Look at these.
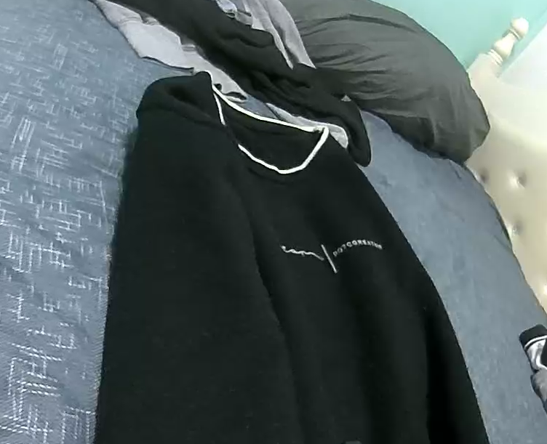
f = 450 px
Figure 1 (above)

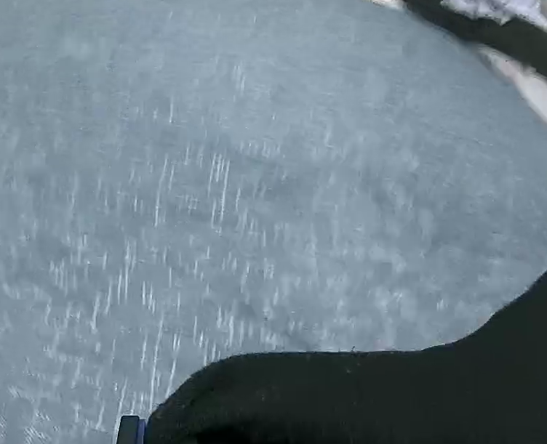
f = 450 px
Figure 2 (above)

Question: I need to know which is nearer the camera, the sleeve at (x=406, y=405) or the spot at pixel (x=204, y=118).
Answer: the sleeve at (x=406, y=405)

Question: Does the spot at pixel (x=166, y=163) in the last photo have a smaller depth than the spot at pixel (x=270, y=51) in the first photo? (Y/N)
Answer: Y

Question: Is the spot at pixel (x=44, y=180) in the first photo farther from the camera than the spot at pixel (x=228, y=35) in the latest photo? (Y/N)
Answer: N

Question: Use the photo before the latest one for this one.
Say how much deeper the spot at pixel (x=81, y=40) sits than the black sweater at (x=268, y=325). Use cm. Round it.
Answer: 19 centimetres

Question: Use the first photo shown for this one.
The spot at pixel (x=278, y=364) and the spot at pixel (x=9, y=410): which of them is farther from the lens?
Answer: the spot at pixel (x=278, y=364)

